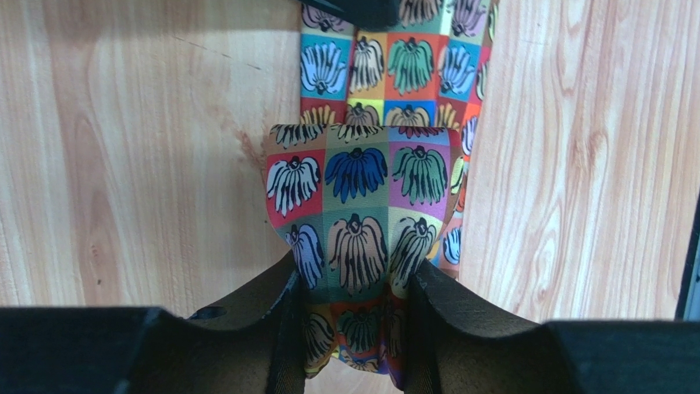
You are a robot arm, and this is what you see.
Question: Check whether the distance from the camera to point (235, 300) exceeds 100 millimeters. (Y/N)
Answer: N

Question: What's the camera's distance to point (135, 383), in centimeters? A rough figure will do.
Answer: 3 centimeters

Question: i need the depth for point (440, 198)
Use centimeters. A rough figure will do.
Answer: 11 centimeters

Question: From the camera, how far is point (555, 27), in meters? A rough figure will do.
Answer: 0.15 meters

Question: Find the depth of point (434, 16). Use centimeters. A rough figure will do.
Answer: 14 centimeters

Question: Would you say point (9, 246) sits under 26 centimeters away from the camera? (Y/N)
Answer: Y

